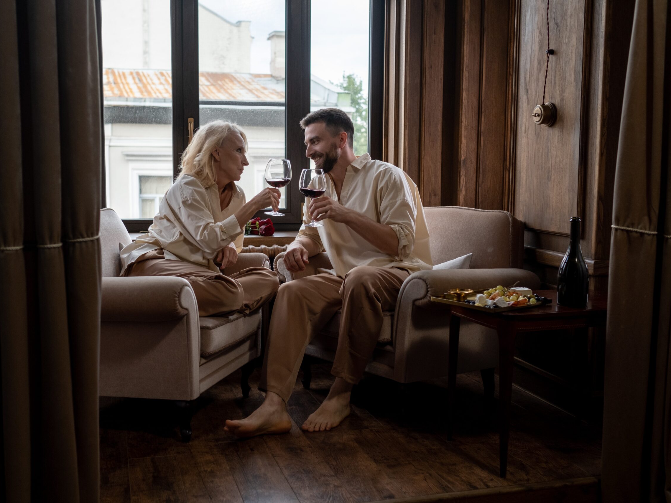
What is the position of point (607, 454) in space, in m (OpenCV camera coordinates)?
(0.77, 0.57, 1.78)

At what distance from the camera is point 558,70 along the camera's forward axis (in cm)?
260

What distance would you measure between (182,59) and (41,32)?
7.94 feet

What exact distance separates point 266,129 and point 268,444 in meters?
2.10

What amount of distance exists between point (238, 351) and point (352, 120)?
6.05 ft

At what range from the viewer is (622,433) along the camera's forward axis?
69.0 inches

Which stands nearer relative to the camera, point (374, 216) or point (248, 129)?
point (374, 216)

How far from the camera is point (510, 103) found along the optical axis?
3034mm

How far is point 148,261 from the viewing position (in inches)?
101

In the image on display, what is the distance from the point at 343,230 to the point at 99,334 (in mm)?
1547

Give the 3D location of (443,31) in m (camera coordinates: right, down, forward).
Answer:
(0.58, -1.19, 3.39)

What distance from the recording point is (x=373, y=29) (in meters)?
3.77

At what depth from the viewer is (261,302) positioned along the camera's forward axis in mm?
2623

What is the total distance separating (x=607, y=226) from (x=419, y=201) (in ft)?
2.72

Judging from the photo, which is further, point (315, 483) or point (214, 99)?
point (214, 99)

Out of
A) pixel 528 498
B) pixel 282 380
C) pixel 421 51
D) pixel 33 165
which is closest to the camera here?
pixel 33 165

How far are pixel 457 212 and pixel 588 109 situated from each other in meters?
0.74

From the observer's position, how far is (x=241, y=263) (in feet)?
9.44

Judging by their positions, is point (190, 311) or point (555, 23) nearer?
point (190, 311)

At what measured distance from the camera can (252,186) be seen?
375 cm

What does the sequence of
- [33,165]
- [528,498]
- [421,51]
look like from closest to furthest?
[33,165], [528,498], [421,51]

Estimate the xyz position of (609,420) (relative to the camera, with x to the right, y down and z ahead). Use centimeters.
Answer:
(77, 47, 177)

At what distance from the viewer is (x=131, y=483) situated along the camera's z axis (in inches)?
73.8
